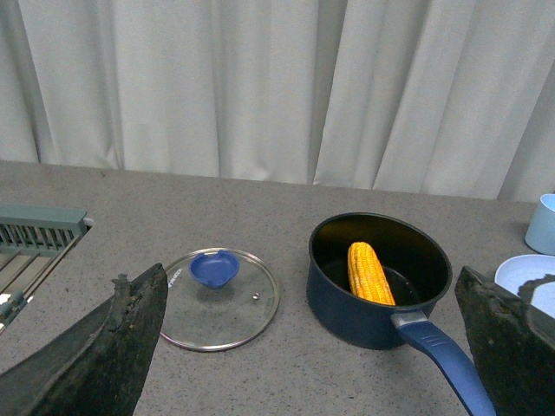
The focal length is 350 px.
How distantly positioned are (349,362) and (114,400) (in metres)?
0.36

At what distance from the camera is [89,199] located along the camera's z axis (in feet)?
2.09

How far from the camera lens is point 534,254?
1.912 feet

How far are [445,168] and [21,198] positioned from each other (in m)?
0.81

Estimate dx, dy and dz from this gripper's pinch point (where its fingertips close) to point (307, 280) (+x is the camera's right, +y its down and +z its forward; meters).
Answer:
(0.030, 0.070, 0.357)

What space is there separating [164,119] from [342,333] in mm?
508

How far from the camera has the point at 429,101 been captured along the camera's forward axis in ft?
1.99

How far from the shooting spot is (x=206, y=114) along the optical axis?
65.5cm

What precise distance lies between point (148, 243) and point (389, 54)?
1.672 ft

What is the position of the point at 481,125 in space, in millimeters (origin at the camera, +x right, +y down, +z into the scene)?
(381, -164, 639)

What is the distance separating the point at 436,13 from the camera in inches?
20.82

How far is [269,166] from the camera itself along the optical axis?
27.94 inches

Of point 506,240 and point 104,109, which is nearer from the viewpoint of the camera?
point 506,240

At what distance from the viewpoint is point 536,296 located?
485mm

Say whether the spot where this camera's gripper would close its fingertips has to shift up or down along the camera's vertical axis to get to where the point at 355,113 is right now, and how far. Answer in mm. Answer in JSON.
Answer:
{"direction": "up", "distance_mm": 199}

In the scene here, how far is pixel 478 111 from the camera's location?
62.5 cm

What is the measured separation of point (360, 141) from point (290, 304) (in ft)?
1.21

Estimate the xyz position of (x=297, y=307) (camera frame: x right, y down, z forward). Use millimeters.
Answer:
(27, 123, 454)

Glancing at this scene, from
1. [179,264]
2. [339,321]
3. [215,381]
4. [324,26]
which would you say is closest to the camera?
[215,381]

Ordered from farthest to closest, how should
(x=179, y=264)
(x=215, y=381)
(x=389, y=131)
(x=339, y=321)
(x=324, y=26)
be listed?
(x=389, y=131)
(x=324, y=26)
(x=179, y=264)
(x=339, y=321)
(x=215, y=381)

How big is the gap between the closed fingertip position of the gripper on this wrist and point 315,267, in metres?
0.31

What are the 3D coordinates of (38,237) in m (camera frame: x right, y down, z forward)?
(-0.421, 0.043, 0.606)

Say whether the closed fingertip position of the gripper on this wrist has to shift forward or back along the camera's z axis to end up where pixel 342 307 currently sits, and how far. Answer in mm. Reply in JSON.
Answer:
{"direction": "forward", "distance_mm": 283}

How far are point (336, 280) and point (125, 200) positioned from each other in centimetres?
41.1

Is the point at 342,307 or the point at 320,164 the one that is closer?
the point at 342,307

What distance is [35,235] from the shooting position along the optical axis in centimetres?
60.6

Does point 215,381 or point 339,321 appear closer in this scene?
point 215,381
